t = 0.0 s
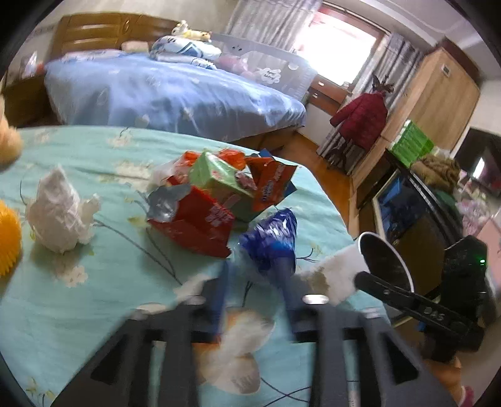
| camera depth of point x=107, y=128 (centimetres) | 24.2 |
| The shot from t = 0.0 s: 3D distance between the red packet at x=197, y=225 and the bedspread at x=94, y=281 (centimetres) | 10.3 |
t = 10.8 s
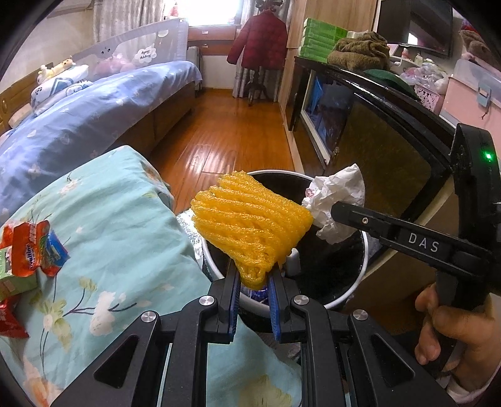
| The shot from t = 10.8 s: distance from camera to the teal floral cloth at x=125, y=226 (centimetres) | 16.1 |
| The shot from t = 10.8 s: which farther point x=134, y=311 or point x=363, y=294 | point x=363, y=294 |
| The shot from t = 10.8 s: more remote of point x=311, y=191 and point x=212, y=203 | point x=311, y=191 |
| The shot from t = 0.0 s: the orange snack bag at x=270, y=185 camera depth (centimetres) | 18.9 |
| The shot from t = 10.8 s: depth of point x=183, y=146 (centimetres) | 110.9 |
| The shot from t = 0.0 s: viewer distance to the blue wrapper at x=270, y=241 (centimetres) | 14.1 |
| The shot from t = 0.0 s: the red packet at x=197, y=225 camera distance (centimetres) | 14.5 |
